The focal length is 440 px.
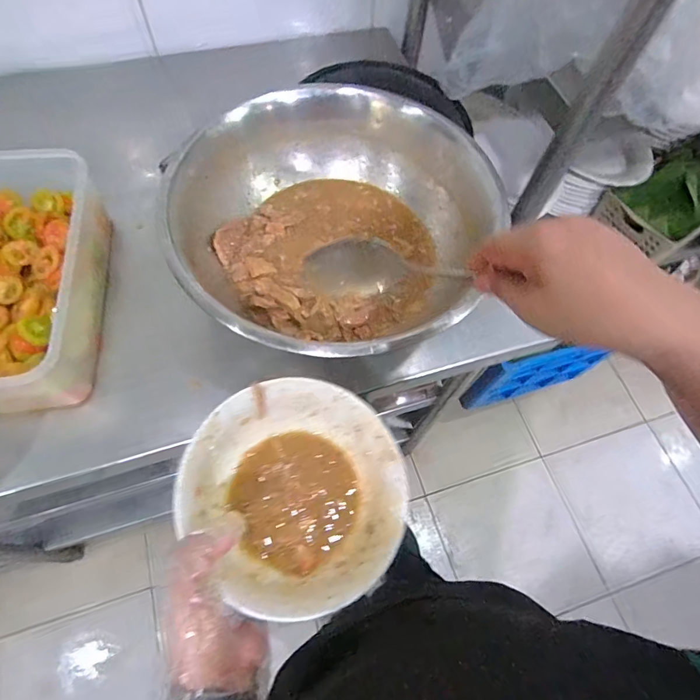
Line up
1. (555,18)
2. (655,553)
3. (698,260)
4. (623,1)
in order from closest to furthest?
(623,1) → (555,18) → (655,553) → (698,260)

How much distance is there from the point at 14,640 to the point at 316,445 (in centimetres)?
141.2

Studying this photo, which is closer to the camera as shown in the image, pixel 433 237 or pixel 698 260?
pixel 433 237

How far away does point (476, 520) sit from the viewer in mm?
1380

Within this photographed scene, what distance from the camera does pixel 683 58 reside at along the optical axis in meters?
0.466

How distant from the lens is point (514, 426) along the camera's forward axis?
1.473 meters

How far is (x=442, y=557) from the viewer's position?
4.299 ft

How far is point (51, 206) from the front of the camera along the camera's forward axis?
21.86 inches

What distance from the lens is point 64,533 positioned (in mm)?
1111

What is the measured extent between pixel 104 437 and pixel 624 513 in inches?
55.35

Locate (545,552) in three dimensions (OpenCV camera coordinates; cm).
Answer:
(60.2, 62.3, 134.4)

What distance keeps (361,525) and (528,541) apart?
1.218 meters

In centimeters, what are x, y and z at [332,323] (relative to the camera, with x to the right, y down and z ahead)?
(-2.0, -3.1, 50.5)

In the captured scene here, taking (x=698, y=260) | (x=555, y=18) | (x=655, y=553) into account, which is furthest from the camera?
(x=698, y=260)

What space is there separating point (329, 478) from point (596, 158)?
3.513 feet

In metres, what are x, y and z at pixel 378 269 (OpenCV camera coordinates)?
(0.022, -0.062, 0.338)

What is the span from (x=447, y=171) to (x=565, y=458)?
1.174m

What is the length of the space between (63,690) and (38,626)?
18.8cm

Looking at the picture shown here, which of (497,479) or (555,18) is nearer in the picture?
(555,18)

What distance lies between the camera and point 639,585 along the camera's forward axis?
1.256 meters

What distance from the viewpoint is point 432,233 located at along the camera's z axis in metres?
0.590

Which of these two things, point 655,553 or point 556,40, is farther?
point 655,553

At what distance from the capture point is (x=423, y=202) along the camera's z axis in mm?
594
